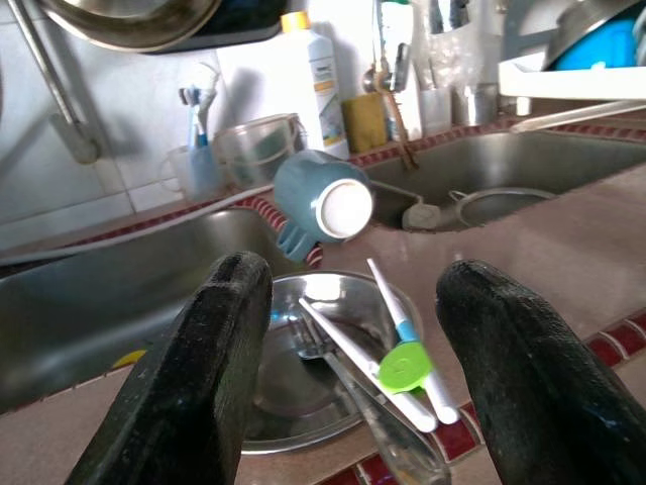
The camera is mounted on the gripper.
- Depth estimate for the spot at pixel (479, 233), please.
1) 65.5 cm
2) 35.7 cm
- 2
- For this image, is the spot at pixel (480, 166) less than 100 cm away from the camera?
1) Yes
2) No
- 1
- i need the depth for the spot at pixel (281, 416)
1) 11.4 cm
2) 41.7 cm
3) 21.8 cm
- 3
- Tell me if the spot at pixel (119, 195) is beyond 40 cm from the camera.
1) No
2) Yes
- 2
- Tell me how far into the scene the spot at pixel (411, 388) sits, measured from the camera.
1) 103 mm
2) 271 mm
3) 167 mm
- 3
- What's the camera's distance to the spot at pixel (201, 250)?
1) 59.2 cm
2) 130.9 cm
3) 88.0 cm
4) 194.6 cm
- 1
